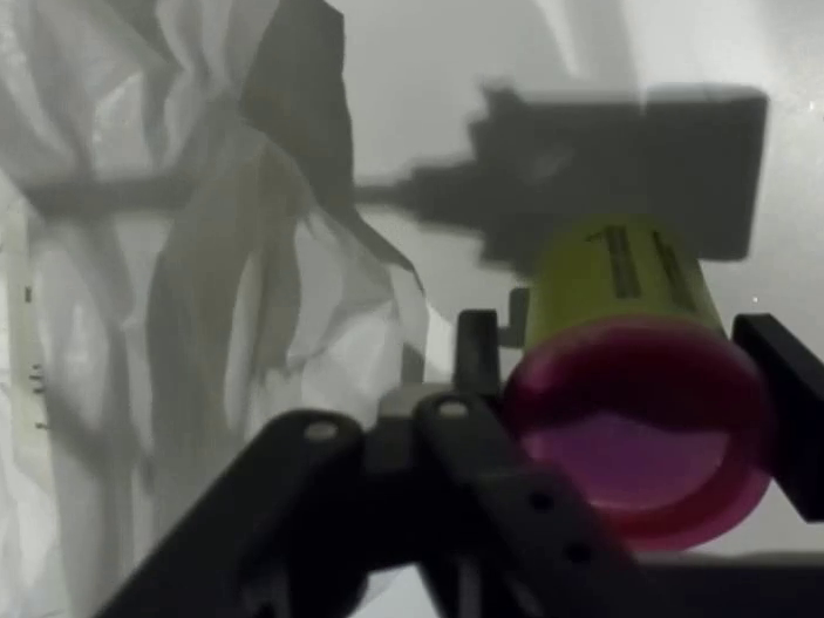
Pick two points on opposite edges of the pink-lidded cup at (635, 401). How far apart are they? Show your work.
Physical span ≈ 6.4 cm
Edge pixels: (550, 248), (712, 539)
Span in the image = sqrt((712 - 550)^2 + (539 - 248)^2) = 333 px
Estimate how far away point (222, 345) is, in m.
0.221
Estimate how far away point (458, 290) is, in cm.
21.7
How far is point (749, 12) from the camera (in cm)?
18.7
